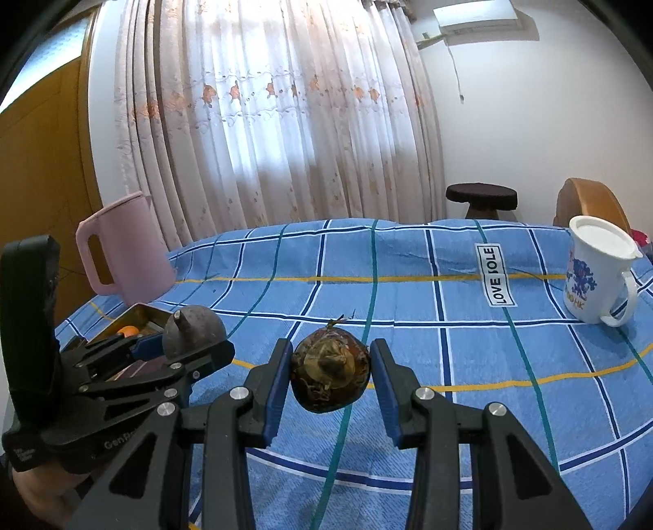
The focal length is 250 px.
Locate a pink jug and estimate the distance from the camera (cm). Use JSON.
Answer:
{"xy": [123, 249], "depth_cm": 35.5}

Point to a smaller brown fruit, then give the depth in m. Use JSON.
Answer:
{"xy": [331, 375], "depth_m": 0.102}

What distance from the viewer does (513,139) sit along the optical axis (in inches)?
57.92

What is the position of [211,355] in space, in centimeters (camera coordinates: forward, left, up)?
(14.0, 7.4, -4.7)

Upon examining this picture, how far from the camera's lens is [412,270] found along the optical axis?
303 millimetres

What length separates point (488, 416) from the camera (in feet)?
0.20

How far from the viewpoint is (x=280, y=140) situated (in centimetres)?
111.2

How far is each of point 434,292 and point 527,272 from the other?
0.439 ft

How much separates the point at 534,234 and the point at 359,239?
25.5 cm

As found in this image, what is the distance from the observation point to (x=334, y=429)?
0.15m

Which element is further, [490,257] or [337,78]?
[337,78]

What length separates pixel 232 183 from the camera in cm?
101.5

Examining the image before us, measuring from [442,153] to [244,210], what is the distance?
191.7cm

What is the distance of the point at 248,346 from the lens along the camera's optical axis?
0.825ft

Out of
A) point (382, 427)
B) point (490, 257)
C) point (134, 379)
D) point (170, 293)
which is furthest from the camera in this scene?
point (170, 293)

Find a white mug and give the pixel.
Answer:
[598, 273]

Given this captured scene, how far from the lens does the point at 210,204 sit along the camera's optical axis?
3.278 feet

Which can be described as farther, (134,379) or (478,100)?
(478,100)

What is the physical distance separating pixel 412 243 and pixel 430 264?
0.04 meters

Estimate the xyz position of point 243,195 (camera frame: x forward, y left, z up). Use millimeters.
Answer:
(1093, 410, 406)

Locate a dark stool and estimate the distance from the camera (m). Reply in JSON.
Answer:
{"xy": [482, 198], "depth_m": 1.514}
